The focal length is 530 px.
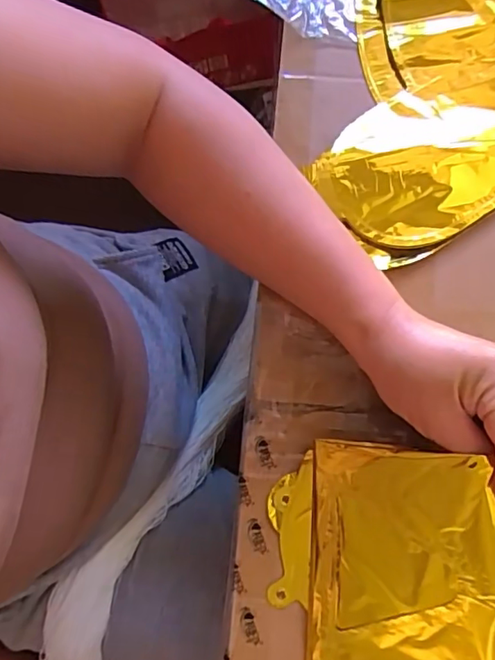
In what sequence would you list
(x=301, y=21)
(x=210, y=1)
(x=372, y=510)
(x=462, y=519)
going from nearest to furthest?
(x=462, y=519) < (x=372, y=510) < (x=301, y=21) < (x=210, y=1)

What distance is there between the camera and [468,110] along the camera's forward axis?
36.2 cm

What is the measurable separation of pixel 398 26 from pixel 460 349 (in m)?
0.265

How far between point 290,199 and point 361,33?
19.1cm

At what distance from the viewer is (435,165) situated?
362 mm

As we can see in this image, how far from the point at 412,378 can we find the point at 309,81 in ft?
0.820

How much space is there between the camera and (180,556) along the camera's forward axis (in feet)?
1.486

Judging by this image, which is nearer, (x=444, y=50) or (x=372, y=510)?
(x=372, y=510)

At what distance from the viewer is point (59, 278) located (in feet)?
1.342

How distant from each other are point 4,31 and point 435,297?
28.8 cm

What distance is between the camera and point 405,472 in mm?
300

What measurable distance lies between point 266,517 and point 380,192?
0.766ft

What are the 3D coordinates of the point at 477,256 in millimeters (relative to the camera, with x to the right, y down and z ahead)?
(163, -52, 357)

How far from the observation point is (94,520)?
419 millimetres

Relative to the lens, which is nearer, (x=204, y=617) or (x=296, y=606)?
(x=296, y=606)

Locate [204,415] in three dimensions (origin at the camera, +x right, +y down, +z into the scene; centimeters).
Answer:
(-3.9, 8.1, 51.9)

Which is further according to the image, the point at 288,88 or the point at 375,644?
the point at 288,88

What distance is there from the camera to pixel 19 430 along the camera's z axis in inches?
11.15

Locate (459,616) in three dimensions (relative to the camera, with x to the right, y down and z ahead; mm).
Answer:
(115, 153, 281)

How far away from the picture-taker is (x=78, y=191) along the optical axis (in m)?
0.597

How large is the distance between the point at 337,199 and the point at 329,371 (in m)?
0.121

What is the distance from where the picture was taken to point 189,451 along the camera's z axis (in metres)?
0.495

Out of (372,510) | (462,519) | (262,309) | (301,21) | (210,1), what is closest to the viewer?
(462,519)
